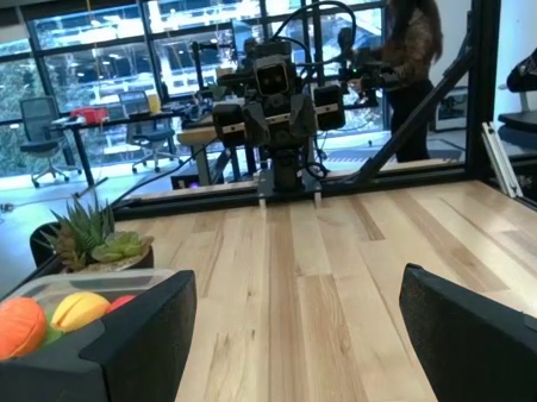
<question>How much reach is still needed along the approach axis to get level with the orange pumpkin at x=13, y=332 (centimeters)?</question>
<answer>17.4</answer>
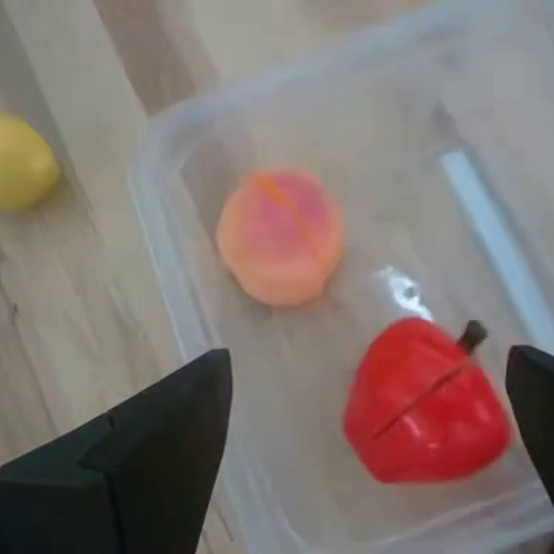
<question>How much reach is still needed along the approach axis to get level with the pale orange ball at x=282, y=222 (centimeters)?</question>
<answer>8.9</answer>
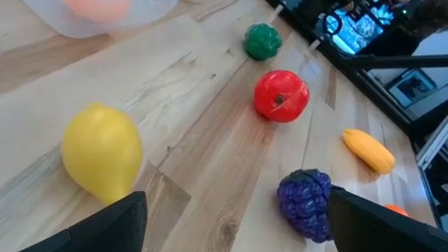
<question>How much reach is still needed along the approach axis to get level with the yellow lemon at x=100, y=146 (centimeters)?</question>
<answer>4.6</answer>
